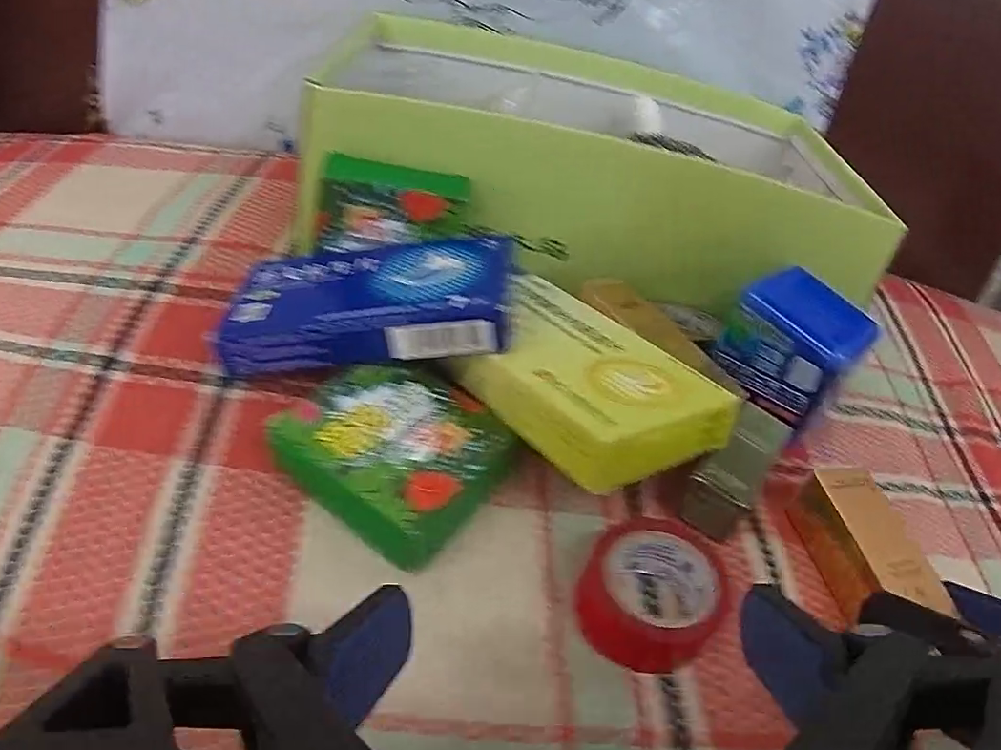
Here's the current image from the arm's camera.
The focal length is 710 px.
Find the distance between the brown box at 863,551 and the red tape roll at 651,593.
Answer: Roughly 3.1 in
Find the distance between the dark headboard at 958,98 and the yellow box at 593,395.
Answer: Roughly 15.8 in
Work out which of the red tape roll at 651,593 and the dark headboard at 958,98 is closer to the camera.
Answer: The red tape roll
Estimate the red tape roll at 651,593's real width, not how big it looks in the image.
Answer: Roughly 1.7 in
